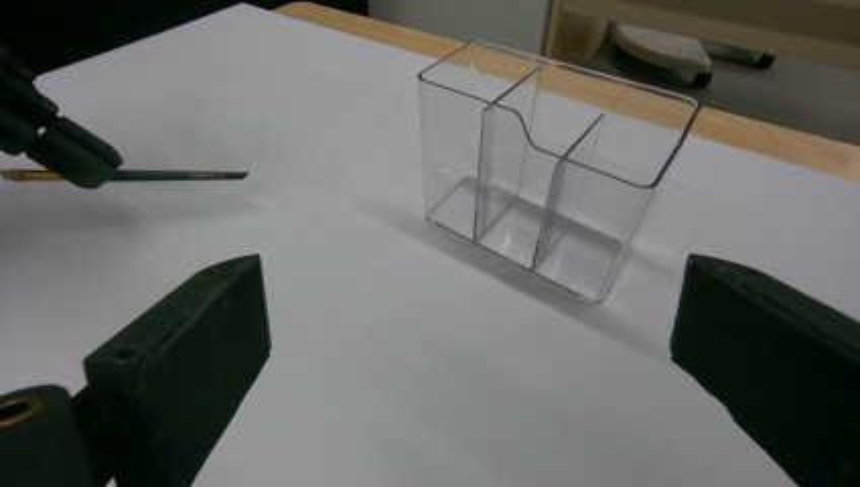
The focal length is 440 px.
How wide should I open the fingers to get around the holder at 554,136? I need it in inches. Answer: Approximately 4.9 in.
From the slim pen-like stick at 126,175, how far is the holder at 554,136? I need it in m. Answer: They're about 0.278 m apart.
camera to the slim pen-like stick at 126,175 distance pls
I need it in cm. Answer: 29.1 cm from the camera.
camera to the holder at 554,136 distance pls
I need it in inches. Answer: I'd say 10.4 in.
